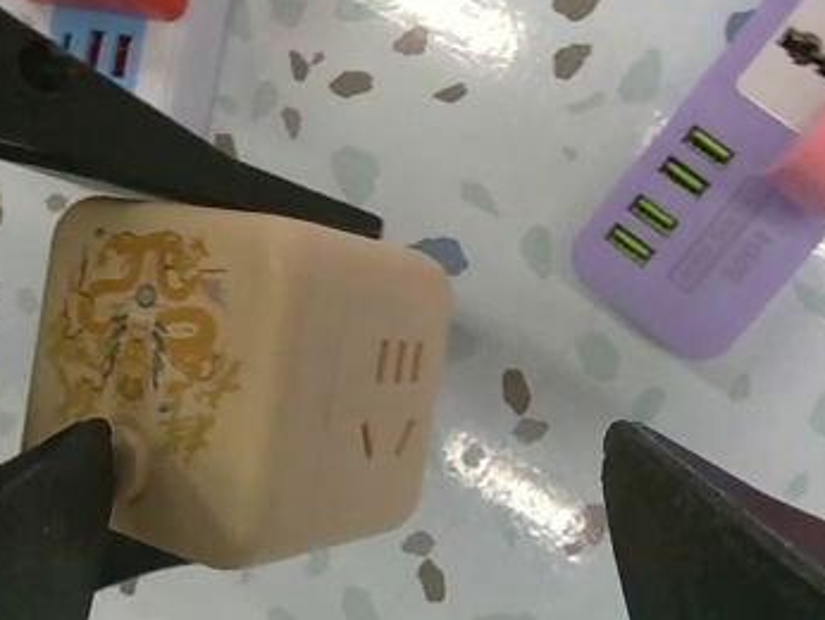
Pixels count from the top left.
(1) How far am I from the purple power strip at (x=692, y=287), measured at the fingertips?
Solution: 13 centimetres.
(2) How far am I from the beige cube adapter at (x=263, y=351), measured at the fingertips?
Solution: 2 centimetres.
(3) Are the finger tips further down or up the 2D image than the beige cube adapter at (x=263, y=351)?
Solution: Down.
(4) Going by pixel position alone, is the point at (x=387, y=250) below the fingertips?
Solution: No.
